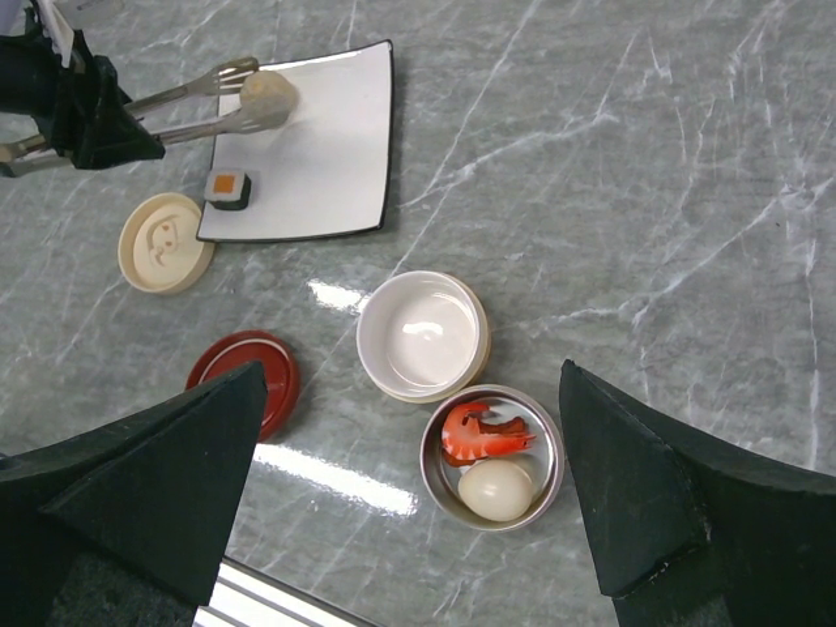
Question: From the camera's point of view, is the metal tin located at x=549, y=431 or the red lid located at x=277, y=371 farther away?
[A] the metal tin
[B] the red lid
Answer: B

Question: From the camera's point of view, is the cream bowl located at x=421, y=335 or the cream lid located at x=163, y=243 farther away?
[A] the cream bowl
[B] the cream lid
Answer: B

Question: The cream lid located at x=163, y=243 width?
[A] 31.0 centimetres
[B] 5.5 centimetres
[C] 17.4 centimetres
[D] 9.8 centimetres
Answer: D

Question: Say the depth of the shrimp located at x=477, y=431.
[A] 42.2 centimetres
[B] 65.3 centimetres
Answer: A

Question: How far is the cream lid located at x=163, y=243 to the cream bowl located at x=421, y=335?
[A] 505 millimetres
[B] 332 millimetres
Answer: B

